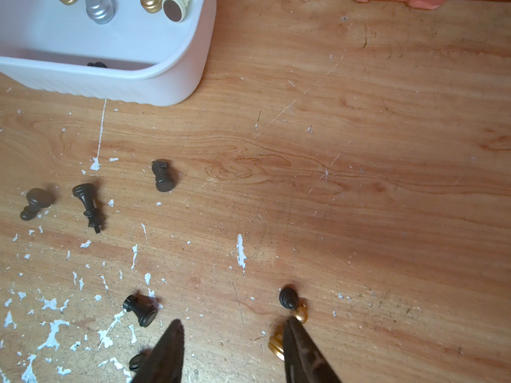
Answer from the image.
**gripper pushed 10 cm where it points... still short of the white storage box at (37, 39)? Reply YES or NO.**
YES

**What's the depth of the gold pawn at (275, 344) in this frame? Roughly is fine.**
The camera is 19 cm from the gold pawn at (275, 344).

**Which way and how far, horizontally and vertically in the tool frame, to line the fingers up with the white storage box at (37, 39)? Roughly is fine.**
The alignment correction needed for the white storage box at (37, 39) in the gripper's own frame is 24 cm to the left and 12 cm up.

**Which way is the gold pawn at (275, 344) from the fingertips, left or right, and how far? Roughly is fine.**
3 cm to the right, more or less.

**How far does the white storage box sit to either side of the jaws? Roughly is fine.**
Roughly 24 cm to the left.

